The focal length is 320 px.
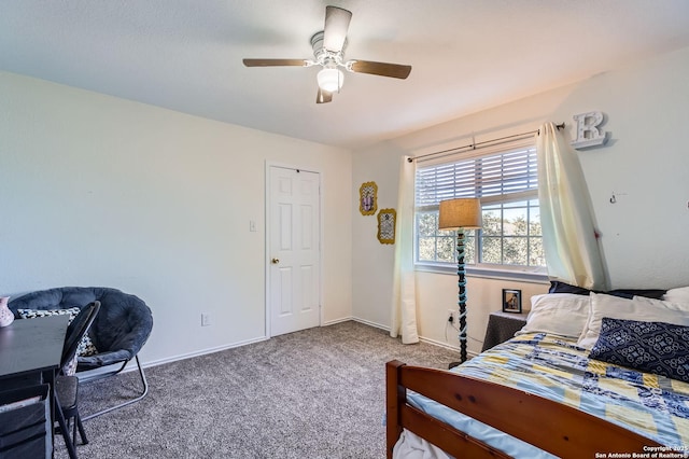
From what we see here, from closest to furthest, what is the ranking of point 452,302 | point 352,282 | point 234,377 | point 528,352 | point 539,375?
1. point 539,375
2. point 528,352
3. point 234,377
4. point 452,302
5. point 352,282

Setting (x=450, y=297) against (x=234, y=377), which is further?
(x=450, y=297)

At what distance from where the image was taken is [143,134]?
2.93m

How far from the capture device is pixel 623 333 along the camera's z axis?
1.63 m

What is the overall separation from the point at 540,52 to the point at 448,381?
7.09 feet

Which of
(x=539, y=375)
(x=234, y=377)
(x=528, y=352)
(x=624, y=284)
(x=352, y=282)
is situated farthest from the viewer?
(x=352, y=282)

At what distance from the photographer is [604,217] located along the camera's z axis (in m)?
2.38

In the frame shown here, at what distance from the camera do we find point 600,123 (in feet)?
7.78

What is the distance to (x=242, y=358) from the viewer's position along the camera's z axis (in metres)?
3.12

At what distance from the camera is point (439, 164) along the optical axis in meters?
3.47

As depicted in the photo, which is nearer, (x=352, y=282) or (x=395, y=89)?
(x=395, y=89)

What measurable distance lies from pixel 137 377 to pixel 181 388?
509 mm

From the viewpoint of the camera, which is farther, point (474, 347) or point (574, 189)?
point (474, 347)

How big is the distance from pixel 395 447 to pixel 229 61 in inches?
96.0

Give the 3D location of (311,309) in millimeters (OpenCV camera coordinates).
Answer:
(-427, 1042, 4113)

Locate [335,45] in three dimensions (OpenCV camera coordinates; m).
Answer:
(-0.05, -1.02, 1.76)

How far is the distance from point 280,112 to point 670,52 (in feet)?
9.74

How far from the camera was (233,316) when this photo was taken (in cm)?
345

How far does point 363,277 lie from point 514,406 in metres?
3.42

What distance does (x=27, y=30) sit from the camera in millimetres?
1863

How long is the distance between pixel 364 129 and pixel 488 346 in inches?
98.8

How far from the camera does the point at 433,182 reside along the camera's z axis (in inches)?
141

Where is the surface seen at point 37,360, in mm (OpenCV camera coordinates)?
(-1266, 539, 1304)
